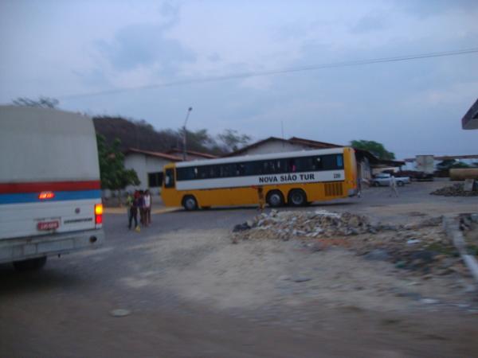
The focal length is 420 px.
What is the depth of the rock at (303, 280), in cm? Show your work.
Edge pixels: (292, 280), (311, 278)
Physical size ~ 31.9 cm
Size in the image = sqrt((311 - 292)**2 + (280 - 278)**2) = 19 px
Distance = focal length * physical size / size in the image = 420 * 31.9 / 19 = 705.2 cm
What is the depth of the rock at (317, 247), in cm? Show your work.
Edge pixels: (309, 247), (326, 247)
Physical size ~ 38.5 cm
Size in the image = 326 - 309 = 17 px
Distance = focal length * physical size / size in the image = 420 * 38.5 / 17 = 951.2 cm
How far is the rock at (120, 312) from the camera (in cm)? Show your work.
Edge pixels: (110, 312), (130, 312)
Physical size ~ 29.1 cm
Size in the image = 130 - 110 = 20 px
Distance = focal length * physical size / size in the image = 420 * 29.1 / 20 = 611.1 cm
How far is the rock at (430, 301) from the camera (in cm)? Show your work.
Edge pixels: (420, 301), (438, 301)
Physical size ~ 24.6 cm
Size in the image = 438 - 420 = 18 px
Distance = focal length * physical size / size in the image = 420 * 24.6 / 18 = 574.0 cm
